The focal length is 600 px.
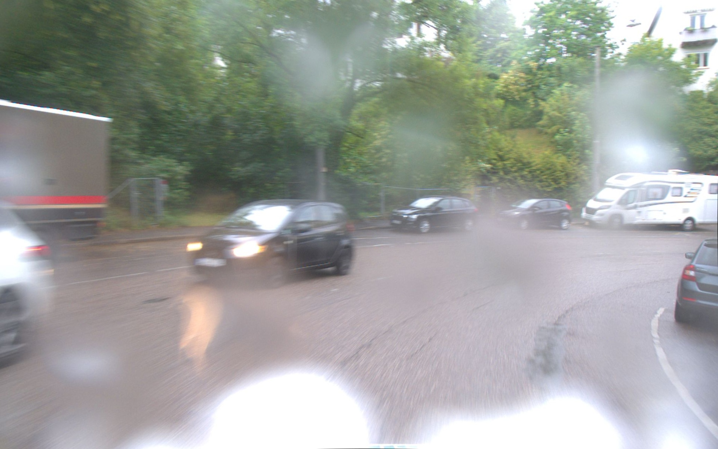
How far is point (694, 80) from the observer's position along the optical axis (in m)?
46.2

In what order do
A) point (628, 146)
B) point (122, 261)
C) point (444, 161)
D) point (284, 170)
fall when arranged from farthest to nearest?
point (628, 146) → point (444, 161) → point (284, 170) → point (122, 261)

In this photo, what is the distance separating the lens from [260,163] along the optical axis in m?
26.6

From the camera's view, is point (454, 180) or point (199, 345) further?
point (454, 180)

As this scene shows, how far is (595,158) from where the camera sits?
113 feet

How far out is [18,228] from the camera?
5.74 m

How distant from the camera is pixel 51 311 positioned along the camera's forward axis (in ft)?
19.8

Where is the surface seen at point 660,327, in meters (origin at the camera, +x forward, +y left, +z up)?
(9.67, -4.74, -1.64)

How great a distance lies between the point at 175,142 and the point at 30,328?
75.5 ft

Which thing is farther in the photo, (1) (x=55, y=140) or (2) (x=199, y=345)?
(1) (x=55, y=140)

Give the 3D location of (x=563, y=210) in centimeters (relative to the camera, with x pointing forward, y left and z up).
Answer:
(2923, -962, 47)

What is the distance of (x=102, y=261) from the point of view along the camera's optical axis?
511 inches

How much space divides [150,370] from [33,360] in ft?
3.87

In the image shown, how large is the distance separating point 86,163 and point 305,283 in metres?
5.57

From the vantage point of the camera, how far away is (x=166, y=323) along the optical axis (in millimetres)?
7492

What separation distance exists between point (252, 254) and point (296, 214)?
1.40m

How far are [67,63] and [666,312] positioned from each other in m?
14.6

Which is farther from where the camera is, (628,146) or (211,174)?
(628,146)

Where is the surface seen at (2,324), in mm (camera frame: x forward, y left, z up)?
(5477, 3284, -893)

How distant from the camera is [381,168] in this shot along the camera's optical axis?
3297 centimetres

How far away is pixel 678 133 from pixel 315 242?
34315mm

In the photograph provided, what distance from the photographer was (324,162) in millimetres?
26119

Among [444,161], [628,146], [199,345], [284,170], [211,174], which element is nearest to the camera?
[199,345]
